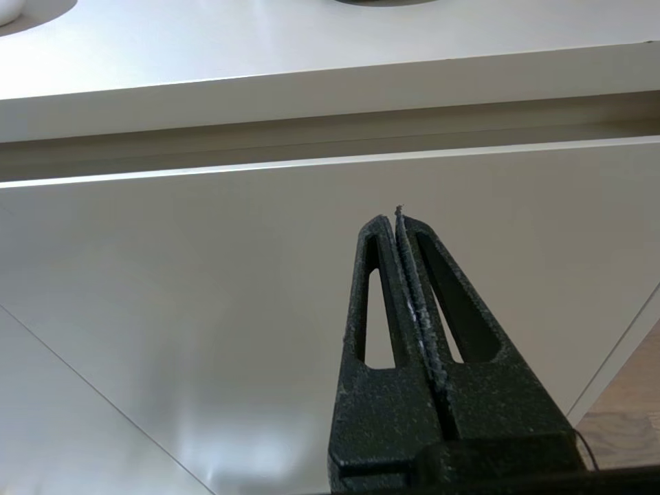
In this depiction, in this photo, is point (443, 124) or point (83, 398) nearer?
point (443, 124)

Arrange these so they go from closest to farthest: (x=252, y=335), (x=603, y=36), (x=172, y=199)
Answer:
(x=603, y=36)
(x=172, y=199)
(x=252, y=335)

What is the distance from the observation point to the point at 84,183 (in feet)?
0.91

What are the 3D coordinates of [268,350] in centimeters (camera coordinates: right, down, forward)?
(-5.6, 9.4, 40.3)

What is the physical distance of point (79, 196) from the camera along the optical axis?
0.936ft

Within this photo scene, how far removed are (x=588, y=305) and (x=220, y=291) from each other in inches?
11.20

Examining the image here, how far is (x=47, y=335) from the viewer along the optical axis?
15.92 inches

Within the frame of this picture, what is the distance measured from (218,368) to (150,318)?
0.298 feet

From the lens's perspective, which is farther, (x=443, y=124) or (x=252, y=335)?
(x=252, y=335)

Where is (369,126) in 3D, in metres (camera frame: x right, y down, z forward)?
(0.023, -0.070, 0.257)

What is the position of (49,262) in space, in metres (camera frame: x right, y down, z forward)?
(-0.211, 0.011, 0.332)

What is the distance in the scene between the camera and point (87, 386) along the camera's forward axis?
47.6 cm

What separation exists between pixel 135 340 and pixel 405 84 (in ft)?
1.07

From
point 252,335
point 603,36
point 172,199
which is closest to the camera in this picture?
point 603,36

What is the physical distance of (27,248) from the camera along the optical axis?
32.3cm

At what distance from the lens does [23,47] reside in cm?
27.0

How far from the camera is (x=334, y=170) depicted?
10.15 inches

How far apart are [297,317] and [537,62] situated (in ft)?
0.81

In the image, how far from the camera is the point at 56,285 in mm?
352

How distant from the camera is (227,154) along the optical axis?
0.28 m

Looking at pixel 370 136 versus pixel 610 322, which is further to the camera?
pixel 610 322

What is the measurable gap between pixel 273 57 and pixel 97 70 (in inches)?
3.95

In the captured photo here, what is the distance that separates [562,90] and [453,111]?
2.20 inches
